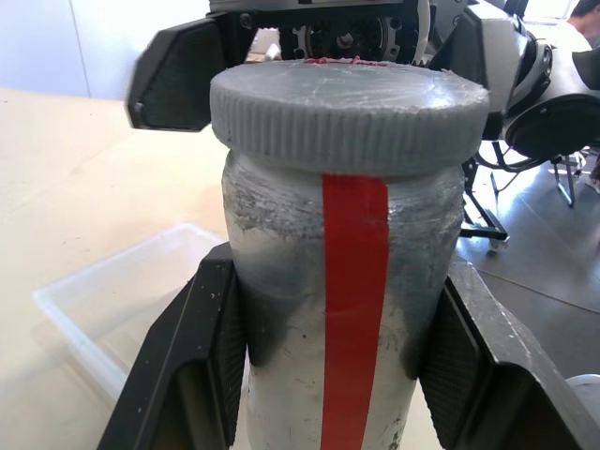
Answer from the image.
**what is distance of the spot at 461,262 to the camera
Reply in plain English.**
Roughly 0.077 meters from the viewpoint.

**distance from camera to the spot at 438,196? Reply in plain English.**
It's about 0.060 meters away.

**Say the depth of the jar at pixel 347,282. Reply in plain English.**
Somewhere near 0.061 meters.

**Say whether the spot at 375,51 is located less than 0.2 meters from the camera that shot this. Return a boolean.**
true

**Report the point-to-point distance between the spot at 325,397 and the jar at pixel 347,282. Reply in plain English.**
Somewhere around 0.028 meters.

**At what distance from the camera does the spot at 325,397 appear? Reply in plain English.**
Roughly 0.074 meters.

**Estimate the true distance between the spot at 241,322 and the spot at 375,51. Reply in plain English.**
0.108 meters or so.

